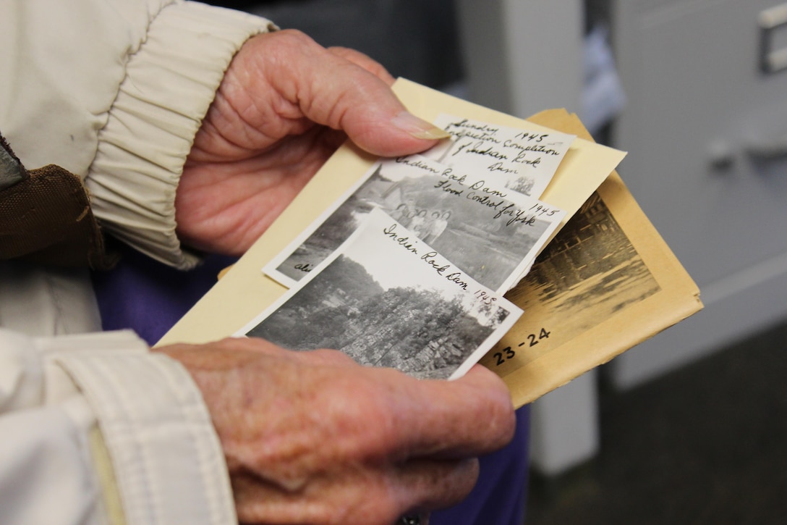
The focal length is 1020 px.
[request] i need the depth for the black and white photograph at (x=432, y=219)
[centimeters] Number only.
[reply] 31.7
